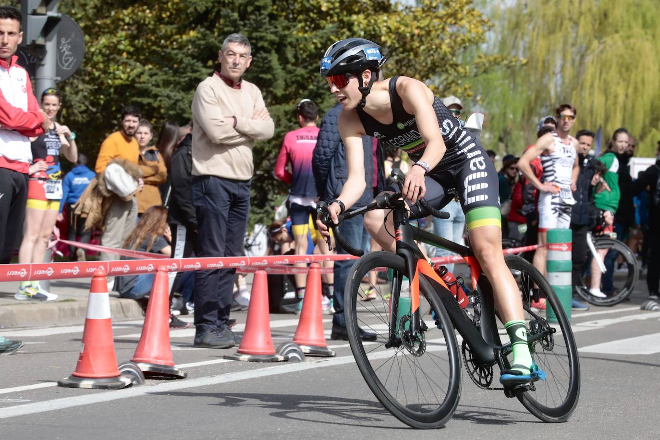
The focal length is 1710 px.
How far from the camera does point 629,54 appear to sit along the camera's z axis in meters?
55.0

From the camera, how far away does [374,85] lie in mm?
8417

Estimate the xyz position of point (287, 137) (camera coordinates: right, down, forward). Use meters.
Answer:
(-0.47, -0.93, 19.24)

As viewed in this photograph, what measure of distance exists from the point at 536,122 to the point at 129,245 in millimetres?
41142

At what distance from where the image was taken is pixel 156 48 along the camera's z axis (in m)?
43.3

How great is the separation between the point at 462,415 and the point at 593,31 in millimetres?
49703

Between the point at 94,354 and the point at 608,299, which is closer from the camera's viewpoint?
the point at 94,354

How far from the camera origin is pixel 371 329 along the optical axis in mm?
9025

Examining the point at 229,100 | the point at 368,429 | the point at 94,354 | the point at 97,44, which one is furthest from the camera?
the point at 97,44

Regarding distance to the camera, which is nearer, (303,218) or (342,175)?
(342,175)

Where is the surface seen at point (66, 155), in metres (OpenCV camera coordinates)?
(-2.75, -0.67, 17.84)

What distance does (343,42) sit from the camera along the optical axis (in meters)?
8.31

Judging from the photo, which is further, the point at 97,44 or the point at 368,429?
the point at 97,44

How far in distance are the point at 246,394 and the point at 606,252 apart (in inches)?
527

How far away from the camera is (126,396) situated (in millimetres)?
9111

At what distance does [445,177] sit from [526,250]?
37.6 feet

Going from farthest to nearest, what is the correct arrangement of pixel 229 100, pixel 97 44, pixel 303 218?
pixel 97 44 → pixel 303 218 → pixel 229 100

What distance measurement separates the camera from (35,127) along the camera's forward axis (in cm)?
1254

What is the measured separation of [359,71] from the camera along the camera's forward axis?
27.1 ft

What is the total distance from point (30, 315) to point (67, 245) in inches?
643

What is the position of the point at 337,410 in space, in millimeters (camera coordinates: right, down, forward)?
(37, 955, 8561)

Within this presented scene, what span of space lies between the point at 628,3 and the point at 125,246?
133 feet

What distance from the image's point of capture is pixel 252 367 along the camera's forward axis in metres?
11.3
